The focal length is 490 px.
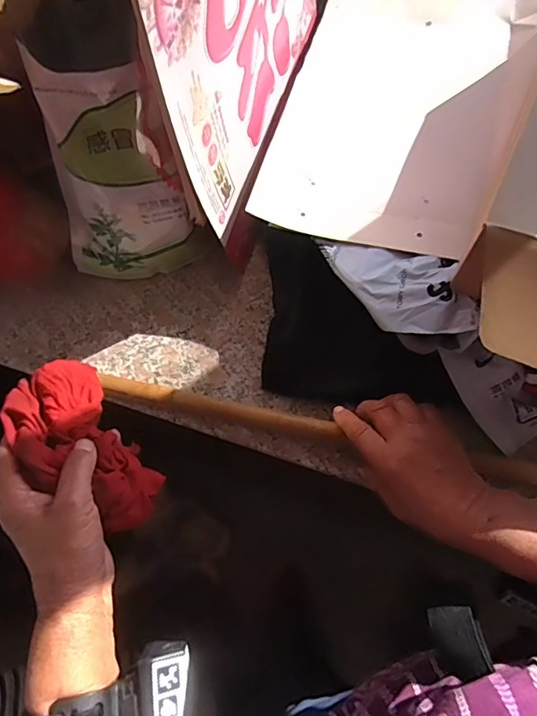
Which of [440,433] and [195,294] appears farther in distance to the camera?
[195,294]

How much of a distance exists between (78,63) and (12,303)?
0.796 ft

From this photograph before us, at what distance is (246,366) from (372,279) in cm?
15.6

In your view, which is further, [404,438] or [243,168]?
[243,168]

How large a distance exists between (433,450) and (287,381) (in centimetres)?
18.8

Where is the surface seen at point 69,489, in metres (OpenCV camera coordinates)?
(-0.130, 0.086, 0.322)

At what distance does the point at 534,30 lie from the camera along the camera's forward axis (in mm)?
507

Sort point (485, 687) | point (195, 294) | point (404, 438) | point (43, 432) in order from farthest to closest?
point (195, 294) → point (404, 438) → point (43, 432) → point (485, 687)

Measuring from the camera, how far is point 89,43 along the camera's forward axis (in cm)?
39.6

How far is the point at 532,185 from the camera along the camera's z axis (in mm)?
585

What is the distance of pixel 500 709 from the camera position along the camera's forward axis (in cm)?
24.4

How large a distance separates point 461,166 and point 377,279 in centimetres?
14.0

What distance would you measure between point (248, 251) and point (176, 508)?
748 mm

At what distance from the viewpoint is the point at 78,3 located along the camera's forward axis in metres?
0.38

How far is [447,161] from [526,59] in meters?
0.15

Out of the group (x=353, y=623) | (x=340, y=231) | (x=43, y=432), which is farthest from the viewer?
(x=353, y=623)

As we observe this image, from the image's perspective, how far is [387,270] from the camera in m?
0.43

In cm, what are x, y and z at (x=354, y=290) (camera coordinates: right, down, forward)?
(7.4, -5.9, 42.7)

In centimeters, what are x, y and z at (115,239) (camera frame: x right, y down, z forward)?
(-14.3, -11.2, 45.5)

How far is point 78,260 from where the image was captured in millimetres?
500

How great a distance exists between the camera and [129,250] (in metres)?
0.47

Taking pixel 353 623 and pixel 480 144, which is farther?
pixel 353 623

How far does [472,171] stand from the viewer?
1.463 feet
